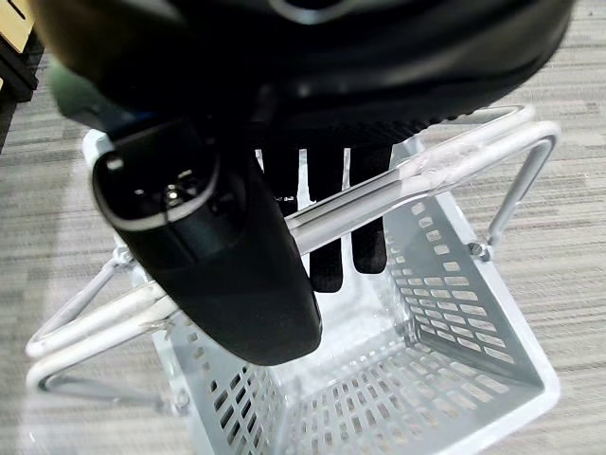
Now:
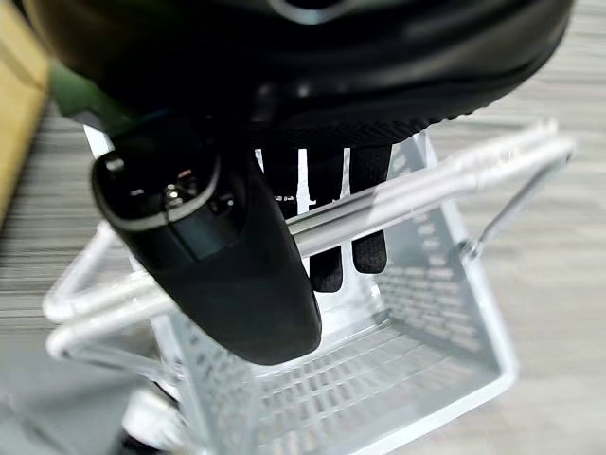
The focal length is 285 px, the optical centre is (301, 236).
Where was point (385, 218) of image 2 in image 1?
moved
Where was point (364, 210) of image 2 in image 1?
moved
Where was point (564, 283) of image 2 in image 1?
[521, 265]
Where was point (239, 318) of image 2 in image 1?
on the gripper
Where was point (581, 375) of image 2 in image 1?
hidden
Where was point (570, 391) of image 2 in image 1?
hidden
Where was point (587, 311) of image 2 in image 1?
[547, 294]
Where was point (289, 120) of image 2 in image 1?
on the gripper
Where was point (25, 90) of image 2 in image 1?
out of view
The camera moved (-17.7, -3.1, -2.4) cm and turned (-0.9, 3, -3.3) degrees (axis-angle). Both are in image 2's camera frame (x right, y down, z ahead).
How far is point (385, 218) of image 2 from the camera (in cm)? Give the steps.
Same point in image 1: it moved, so can't triangulate
Depth by eye ≈ 9.8 cm
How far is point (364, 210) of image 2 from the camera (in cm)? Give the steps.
Same point in image 1: it moved, so can't triangulate
Depth by eye ≈ 9.6 cm
